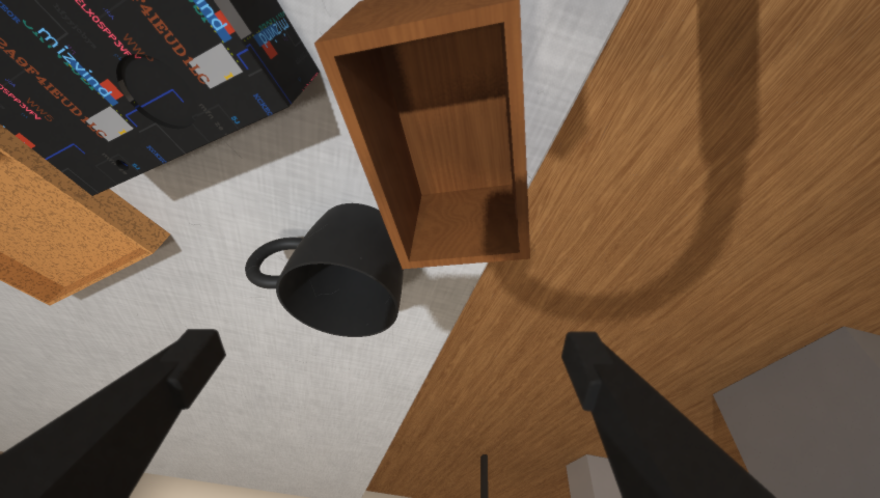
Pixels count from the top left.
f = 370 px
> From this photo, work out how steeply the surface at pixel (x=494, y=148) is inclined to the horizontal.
About 0 deg.
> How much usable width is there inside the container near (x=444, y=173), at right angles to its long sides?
About 0.065 metres.
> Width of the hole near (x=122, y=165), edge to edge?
About 0.007 metres.
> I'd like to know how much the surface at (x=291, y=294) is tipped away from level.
About 88 deg.
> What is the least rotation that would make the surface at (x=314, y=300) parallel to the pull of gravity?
About 4 deg.
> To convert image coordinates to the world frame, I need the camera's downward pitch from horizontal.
About 45 deg.
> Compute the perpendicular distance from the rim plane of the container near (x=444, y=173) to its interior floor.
About 0.067 metres.
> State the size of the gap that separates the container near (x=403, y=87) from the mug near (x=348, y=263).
About 0.022 metres.
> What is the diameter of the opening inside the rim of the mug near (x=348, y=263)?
About 0.082 metres.
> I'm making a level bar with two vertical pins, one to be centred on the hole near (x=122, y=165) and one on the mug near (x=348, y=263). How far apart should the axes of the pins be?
About 0.148 metres.
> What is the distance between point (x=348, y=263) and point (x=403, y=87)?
About 0.110 metres.
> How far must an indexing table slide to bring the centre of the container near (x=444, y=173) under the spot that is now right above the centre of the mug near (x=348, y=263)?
About 0.134 metres.
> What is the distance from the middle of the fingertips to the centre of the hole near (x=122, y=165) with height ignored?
About 0.186 metres.
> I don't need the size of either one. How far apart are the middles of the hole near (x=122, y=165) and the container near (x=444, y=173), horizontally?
About 0.190 metres.
